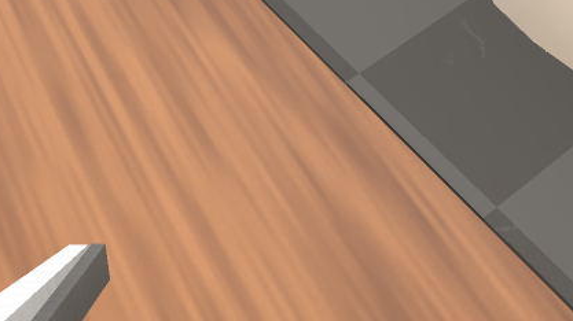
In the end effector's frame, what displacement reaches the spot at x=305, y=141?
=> Travel 24 mm left, 3 mm up and 43 mm forward.
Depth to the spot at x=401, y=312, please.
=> Its depth is about 129 mm.
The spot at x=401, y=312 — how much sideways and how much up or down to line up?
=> Shift it 5 mm left and 18 mm down.
